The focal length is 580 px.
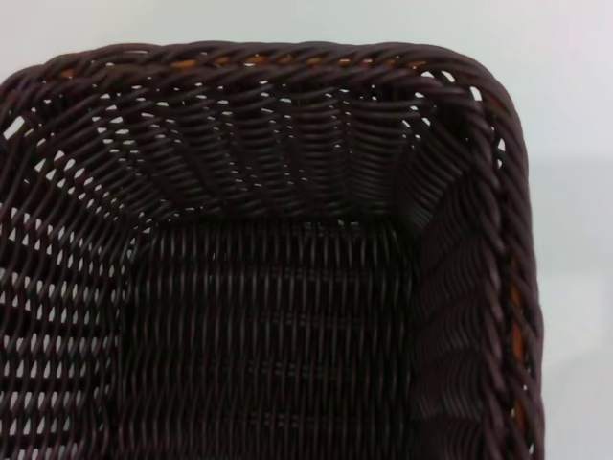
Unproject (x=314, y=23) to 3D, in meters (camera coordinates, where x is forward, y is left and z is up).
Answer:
(0.333, -0.001, 0.119)

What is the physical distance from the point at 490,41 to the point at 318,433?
228mm

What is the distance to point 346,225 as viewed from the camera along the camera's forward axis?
30.6cm

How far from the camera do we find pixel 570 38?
320 millimetres

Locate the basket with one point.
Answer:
(279,317)

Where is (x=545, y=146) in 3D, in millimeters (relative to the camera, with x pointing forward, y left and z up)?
(308, -122, 45)

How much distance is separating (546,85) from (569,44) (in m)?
0.028

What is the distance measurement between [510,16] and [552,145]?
0.078 metres

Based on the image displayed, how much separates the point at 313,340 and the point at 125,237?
0.113 metres

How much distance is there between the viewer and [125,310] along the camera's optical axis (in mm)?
307

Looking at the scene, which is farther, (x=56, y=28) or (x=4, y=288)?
(x=56, y=28)

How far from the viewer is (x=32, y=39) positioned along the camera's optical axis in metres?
0.344

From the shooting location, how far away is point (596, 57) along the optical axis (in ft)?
1.037

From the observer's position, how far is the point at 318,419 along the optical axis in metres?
0.285

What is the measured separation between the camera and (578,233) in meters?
0.299

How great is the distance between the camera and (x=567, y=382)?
285 millimetres
